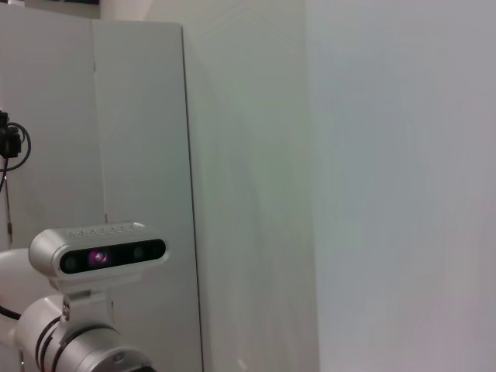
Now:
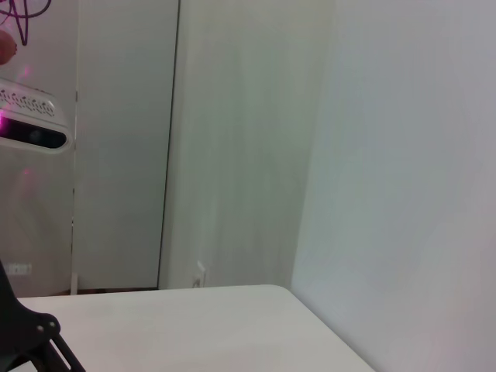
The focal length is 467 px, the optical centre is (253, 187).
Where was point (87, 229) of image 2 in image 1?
[130, 341]
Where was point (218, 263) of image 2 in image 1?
[258, 360]
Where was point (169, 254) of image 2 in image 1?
[211, 355]
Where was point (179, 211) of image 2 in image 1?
[214, 311]
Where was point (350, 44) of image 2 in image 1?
[328, 159]
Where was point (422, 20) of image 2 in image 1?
[378, 139]
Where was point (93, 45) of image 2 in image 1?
[118, 171]
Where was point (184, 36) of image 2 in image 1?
[197, 149]
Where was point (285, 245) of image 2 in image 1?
[316, 335]
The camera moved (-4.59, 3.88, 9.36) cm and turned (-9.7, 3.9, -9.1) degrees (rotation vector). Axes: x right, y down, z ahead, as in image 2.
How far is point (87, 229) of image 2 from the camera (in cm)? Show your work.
In image 1: (130, 341)
Lens distortion: small
Without the rotation = (130, 341) rotated by (9.7, -3.9, 9.1) degrees = (84, 237)
Shift in y = 237 - 229 = 8 px, too small to triangulate
Depth ~ 174.4 cm
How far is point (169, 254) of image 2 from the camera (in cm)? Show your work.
In image 1: (211, 355)
Lens distortion: small
Without the rotation = (211, 355) rotated by (9.7, -3.9, 9.1) degrees = (162, 261)
Shift in x = 162 - 169 = -7 px, too small to triangulate
Depth ~ 181.1 cm
